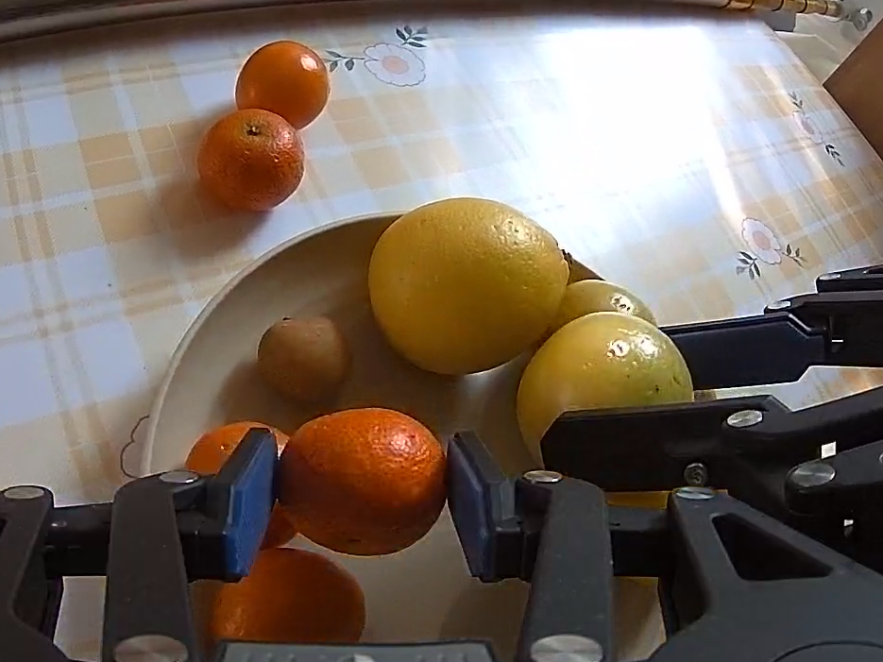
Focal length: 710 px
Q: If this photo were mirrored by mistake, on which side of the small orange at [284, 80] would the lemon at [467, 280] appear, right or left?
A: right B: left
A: B
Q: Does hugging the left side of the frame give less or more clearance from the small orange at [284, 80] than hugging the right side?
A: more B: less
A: B
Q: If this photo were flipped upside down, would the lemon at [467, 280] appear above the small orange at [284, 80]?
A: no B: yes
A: B
